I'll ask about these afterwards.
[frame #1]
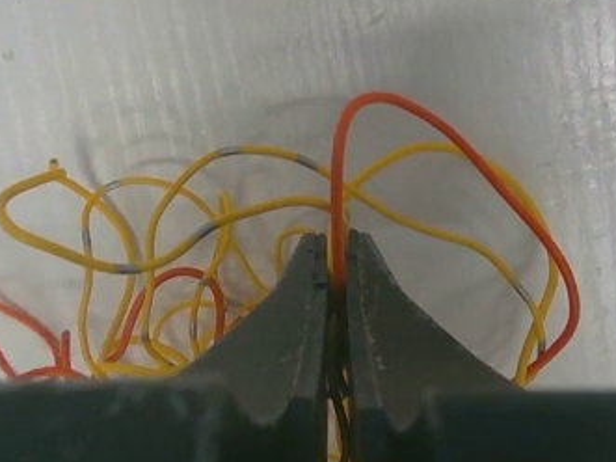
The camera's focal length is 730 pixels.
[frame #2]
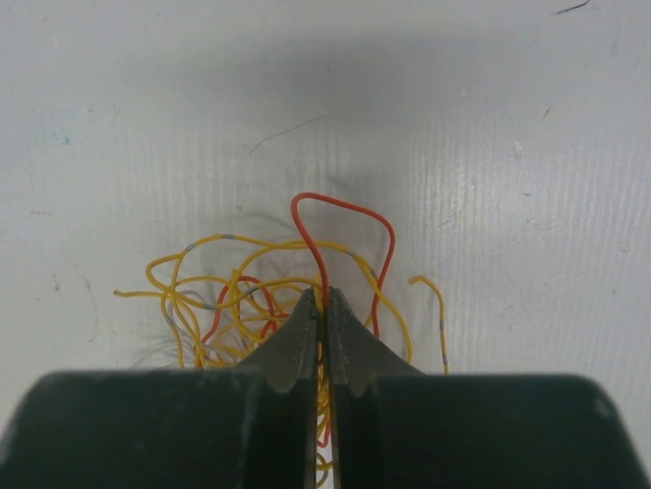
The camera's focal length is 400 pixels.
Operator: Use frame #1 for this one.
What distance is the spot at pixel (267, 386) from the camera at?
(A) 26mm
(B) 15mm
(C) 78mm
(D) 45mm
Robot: (C) 78mm
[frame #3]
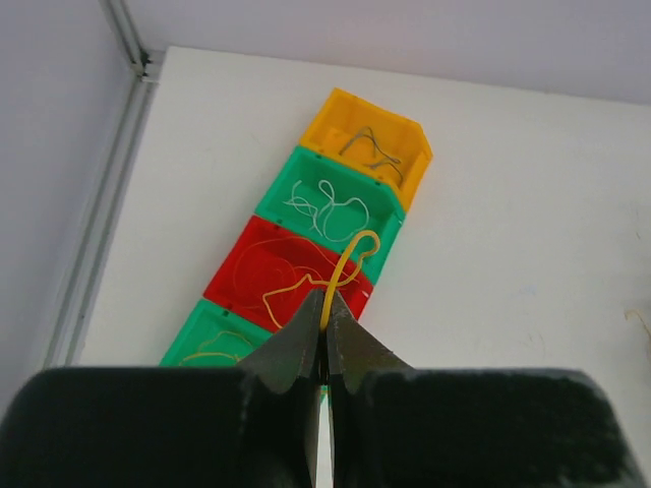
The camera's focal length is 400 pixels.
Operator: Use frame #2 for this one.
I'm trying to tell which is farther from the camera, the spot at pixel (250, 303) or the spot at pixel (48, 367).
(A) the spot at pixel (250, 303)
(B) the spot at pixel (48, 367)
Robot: (B) the spot at pixel (48, 367)
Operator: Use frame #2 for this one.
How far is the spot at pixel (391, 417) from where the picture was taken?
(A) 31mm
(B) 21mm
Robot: (A) 31mm
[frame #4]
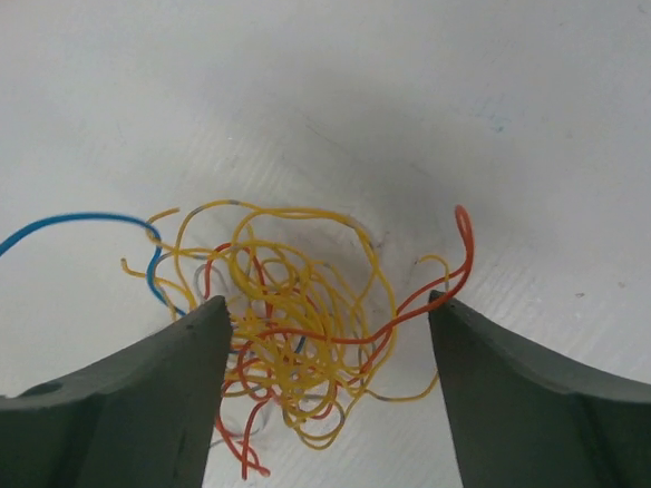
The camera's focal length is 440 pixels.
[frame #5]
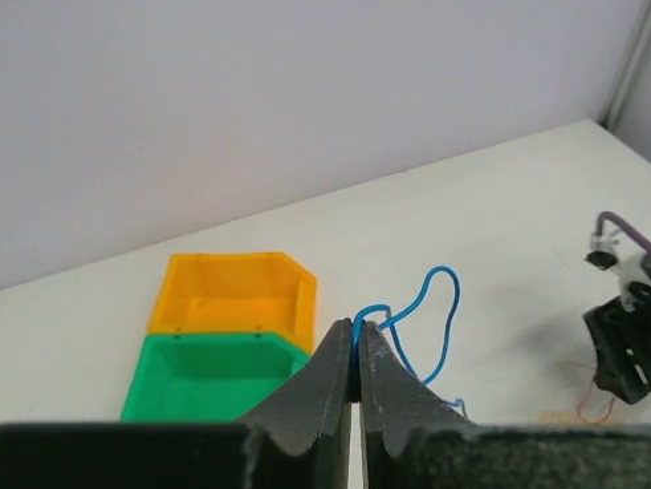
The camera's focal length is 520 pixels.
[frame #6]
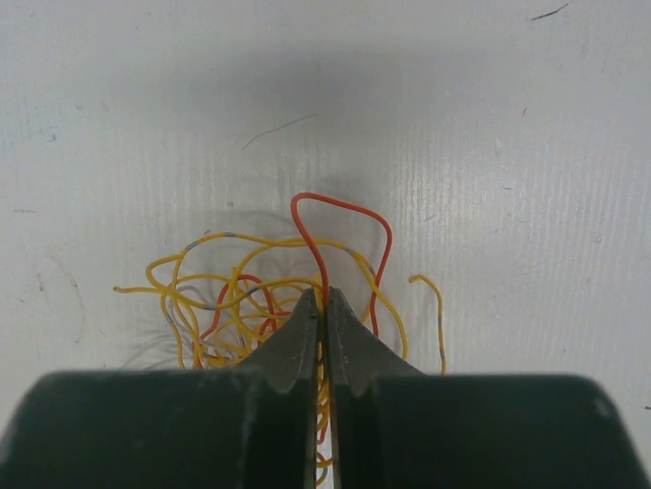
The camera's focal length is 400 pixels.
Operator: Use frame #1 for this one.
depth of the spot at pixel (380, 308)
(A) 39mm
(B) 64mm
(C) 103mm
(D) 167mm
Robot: (C) 103mm
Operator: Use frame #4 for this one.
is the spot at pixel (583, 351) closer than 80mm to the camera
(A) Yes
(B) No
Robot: (B) No
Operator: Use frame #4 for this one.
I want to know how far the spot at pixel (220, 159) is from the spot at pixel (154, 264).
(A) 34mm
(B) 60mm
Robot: (B) 60mm
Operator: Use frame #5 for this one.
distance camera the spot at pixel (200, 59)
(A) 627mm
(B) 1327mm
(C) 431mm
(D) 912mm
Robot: (A) 627mm
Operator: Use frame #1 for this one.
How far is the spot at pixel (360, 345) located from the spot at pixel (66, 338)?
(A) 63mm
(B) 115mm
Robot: (B) 115mm
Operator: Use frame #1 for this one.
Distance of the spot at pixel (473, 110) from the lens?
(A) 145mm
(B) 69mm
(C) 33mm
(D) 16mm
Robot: (A) 145mm
